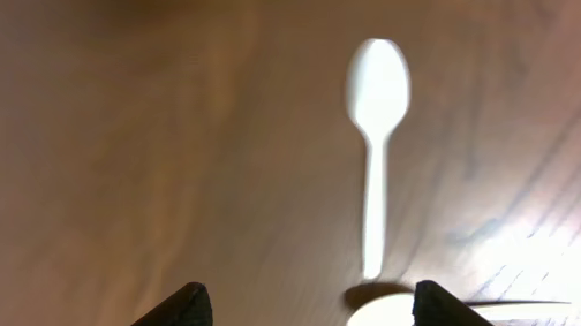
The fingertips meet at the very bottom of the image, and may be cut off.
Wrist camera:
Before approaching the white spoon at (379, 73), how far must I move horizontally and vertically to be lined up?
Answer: right 49 mm and up 29 mm
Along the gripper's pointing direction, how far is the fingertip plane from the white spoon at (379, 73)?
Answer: 190 mm
